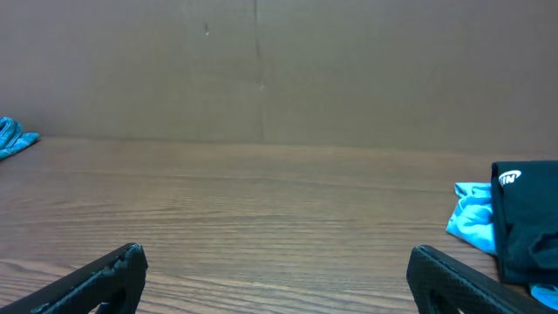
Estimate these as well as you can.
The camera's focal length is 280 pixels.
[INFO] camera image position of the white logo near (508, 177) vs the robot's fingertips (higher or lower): Higher
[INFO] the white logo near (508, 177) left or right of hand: Right
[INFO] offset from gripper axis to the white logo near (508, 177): Right by 11.4 in, then down by 3.9 in
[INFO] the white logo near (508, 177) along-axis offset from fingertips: 9.4 in
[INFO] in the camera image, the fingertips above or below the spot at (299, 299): Above
